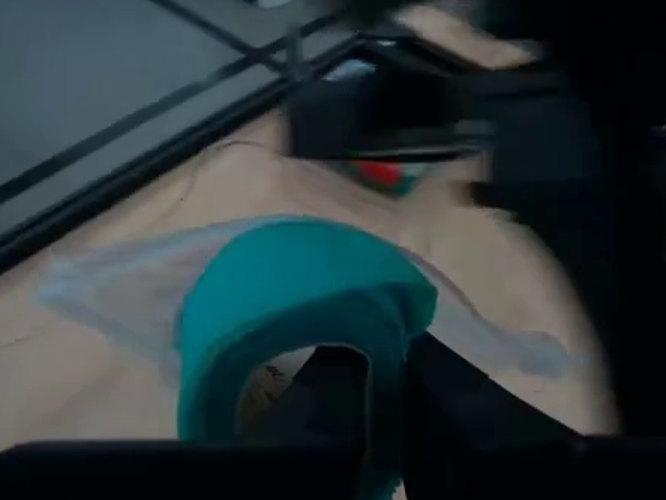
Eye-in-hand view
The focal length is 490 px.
When the bandage at (297, 320) and the surface at (266, 74) are compared by distance to the camera, the closer is the bandage at (297, 320).
When the surface at (272, 335) and the surface at (56, 237) are compared by distance to the camera, the closer is the surface at (272, 335).
When the surface at (378, 259) and the surface at (312, 131) are compared by distance to the camera, the closer is the surface at (378, 259).
The distance from the camera to the surface at (297, 269) is 9.4 cm.
